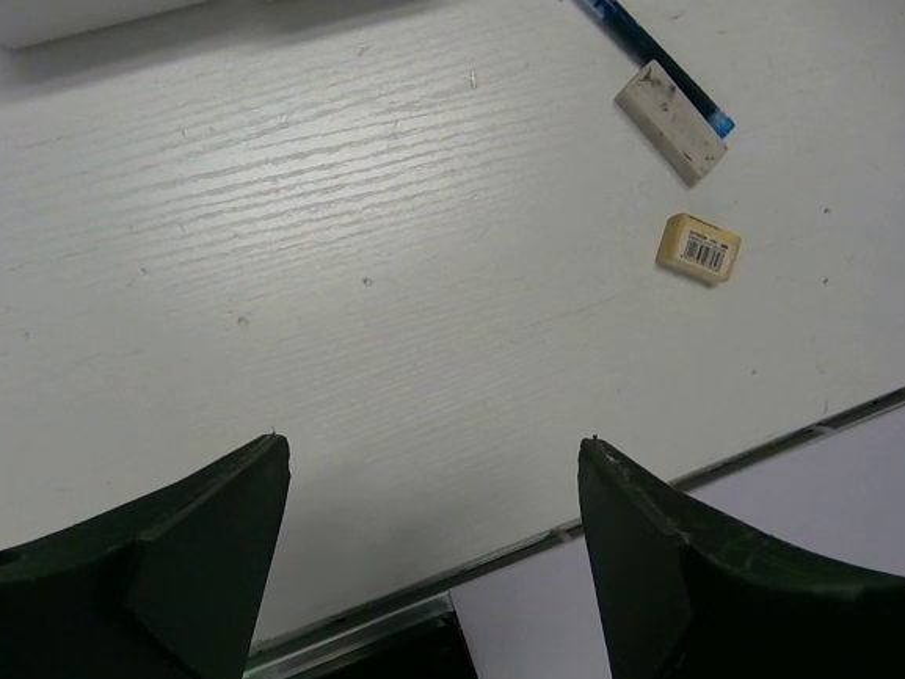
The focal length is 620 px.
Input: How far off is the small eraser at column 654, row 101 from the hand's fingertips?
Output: 20.9cm
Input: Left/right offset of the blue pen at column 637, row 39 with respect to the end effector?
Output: 8.7cm right
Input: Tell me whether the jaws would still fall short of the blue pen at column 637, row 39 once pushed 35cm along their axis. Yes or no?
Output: no
